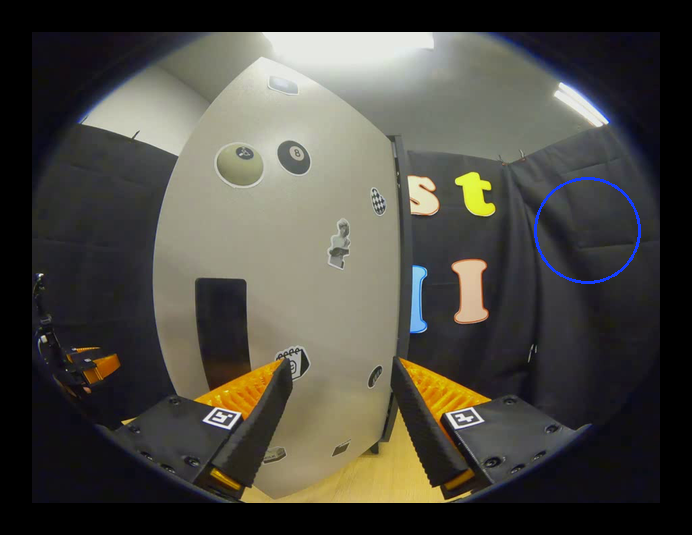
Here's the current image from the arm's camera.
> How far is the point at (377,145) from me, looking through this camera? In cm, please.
34.1 centimeters.
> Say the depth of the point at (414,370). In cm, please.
11.9 centimeters.
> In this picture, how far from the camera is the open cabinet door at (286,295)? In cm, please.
18.5 centimeters.
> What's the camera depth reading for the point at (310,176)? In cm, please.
21.2 centimeters.
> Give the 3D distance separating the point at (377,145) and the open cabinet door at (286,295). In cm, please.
34.4 centimeters.
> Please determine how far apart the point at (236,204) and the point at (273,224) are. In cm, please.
3.9 centimeters.
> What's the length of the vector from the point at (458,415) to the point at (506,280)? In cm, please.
96.1 centimeters.
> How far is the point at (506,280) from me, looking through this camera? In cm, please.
76.4 centimeters.
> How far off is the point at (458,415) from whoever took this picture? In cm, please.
6.1 centimeters.
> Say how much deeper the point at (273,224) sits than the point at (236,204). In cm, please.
2.7 centimeters.
